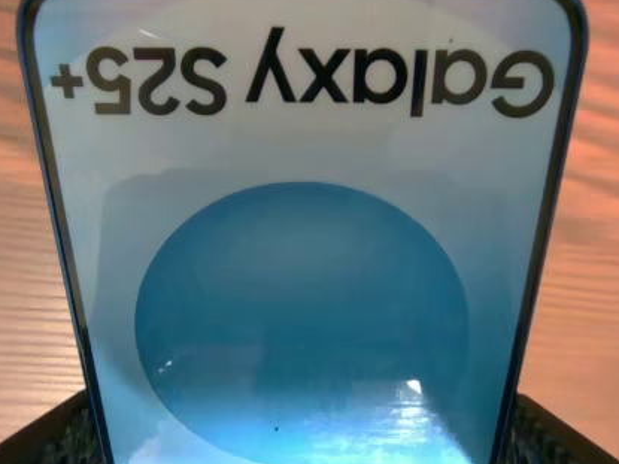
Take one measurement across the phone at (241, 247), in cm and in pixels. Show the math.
Real span ≈ 7.6 cm
Opposite edges: (58, 247), (545, 247)
Span in the image = 545 − 58 = 487 px
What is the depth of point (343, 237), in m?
0.074
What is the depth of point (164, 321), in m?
0.079
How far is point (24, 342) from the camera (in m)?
0.156
